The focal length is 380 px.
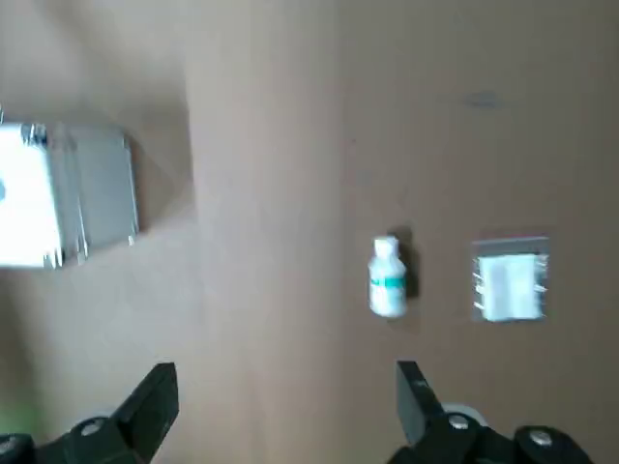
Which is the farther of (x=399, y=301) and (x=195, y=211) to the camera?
(x=195, y=211)

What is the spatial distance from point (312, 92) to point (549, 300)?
1.376 ft

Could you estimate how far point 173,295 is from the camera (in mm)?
594

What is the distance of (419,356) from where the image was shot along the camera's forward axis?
547mm

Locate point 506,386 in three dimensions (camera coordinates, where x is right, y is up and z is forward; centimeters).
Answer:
(28.1, -21.9, 53.3)

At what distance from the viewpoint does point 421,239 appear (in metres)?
0.51

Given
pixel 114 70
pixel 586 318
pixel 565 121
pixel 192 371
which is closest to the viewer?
pixel 565 121

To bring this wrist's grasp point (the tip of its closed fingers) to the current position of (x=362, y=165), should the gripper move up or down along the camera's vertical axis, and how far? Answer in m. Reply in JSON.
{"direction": "up", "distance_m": 0.145}

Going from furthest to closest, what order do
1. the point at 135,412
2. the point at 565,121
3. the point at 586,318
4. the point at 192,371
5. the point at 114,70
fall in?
the point at 192,371 → the point at 114,70 → the point at 586,318 → the point at 565,121 → the point at 135,412

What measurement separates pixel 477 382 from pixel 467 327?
0.289 ft

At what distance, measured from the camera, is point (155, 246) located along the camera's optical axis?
1.903ft

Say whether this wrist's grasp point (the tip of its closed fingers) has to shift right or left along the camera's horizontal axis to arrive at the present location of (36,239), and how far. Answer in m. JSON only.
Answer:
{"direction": "left", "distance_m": 0.303}

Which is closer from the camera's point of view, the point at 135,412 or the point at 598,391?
the point at 135,412

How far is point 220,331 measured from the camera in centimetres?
59.4

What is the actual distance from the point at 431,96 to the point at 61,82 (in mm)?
527

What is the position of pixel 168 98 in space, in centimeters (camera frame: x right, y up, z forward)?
(-20.0, 19.1, 52.4)

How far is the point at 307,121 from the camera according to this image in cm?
49.9

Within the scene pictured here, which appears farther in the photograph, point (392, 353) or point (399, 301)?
point (392, 353)

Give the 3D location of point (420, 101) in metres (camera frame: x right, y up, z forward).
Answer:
(0.138, 0.167, 0.469)

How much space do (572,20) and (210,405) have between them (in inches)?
29.03

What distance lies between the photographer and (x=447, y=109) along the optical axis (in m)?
0.47

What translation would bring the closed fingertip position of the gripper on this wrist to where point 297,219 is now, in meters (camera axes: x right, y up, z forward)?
(-0.010, 0.074, 0.376)

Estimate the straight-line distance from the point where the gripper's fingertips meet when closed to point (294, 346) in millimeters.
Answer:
439

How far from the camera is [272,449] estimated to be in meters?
0.63

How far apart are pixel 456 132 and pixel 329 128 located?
161 millimetres

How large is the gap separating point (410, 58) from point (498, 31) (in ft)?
0.34

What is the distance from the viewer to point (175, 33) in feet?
1.65
